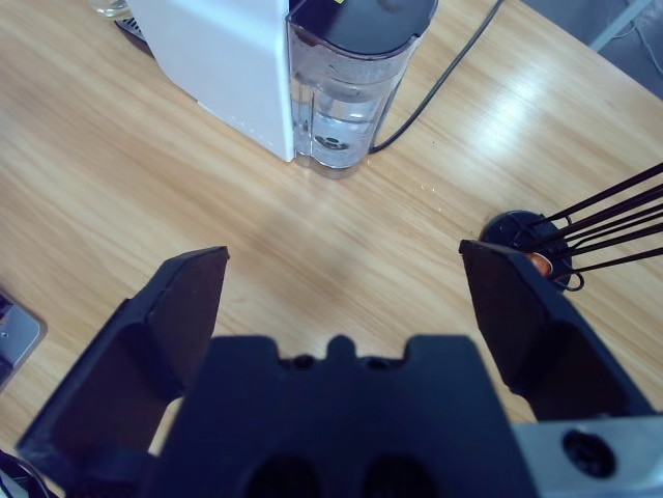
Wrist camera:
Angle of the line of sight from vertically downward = 15°
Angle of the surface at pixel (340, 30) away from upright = 88°
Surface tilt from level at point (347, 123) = 86°
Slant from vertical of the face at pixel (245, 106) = 0°
